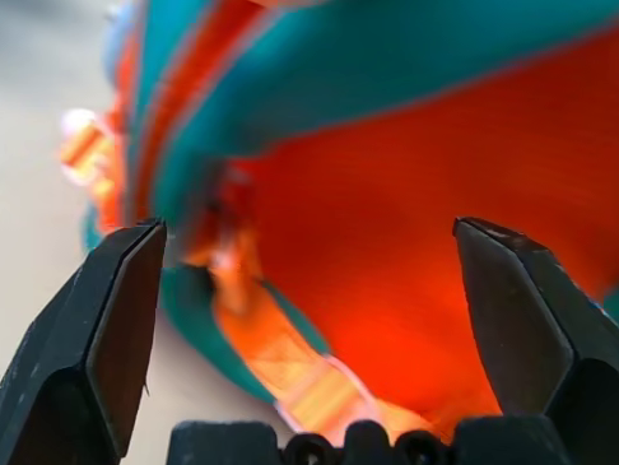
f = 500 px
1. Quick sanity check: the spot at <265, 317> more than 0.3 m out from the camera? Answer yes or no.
no
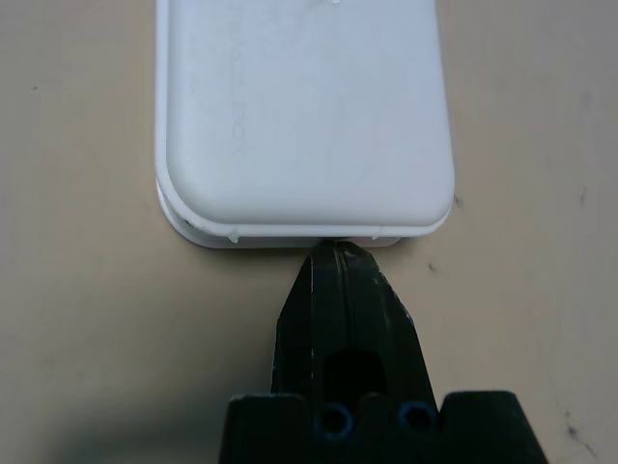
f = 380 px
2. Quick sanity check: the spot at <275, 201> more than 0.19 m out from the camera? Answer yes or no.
no
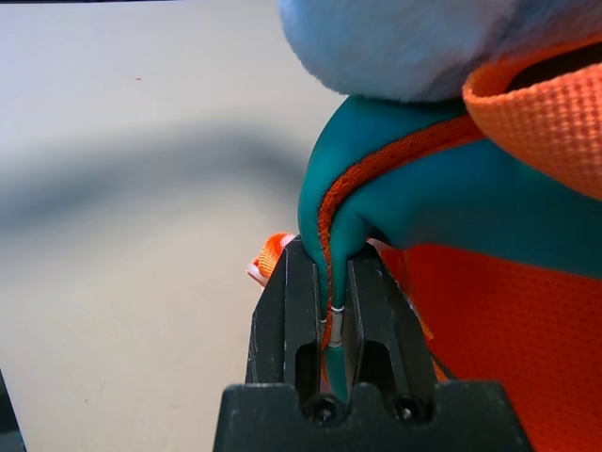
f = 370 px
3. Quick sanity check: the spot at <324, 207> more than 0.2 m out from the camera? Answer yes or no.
no
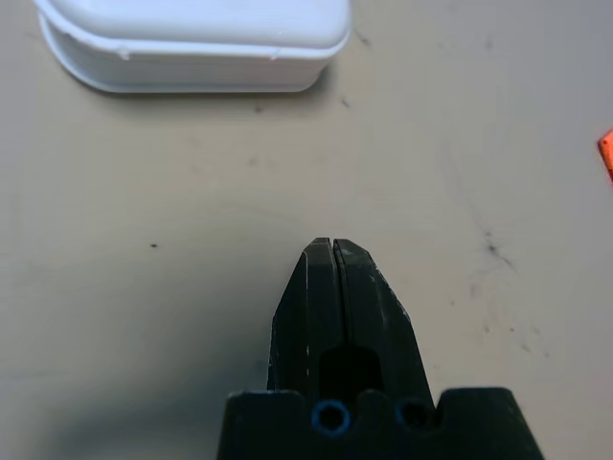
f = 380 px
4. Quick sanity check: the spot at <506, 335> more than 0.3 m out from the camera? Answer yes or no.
no
